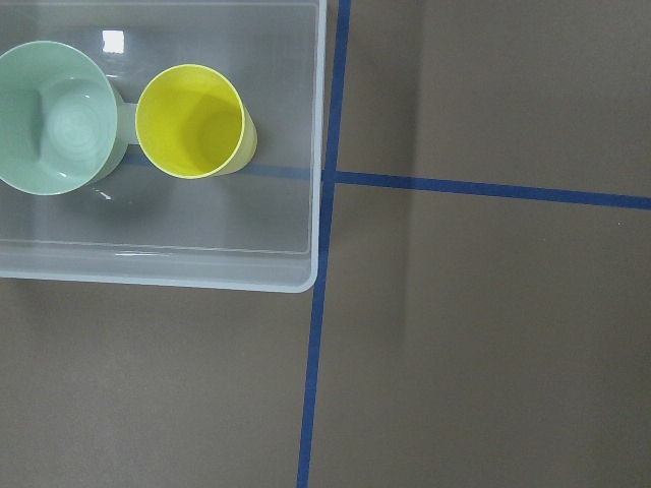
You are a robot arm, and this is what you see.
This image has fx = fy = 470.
Say the depth of the point at column 394, row 89.
a. 21.4 centimeters b. 39.2 centimeters c. 71.6 centimeters d. 130.8 centimeters
b
Estimate the distance from the camera to the point at column 399, row 439.
a. 20.6 centimeters b. 82.3 centimeters c. 41.2 centimeters d. 164.2 centimeters
c
So how far away from us is the point at column 583, row 360 in this picture?
a. 61.2 centimeters b. 39.7 centimeters
b
What's the z-distance of the point at column 46, row 161 from the camera?
a. 21.9 centimeters b. 41.3 centimeters
b
Report the depth value at the point at column 153, row 401.
a. 90.6 centimeters b. 42.4 centimeters
b
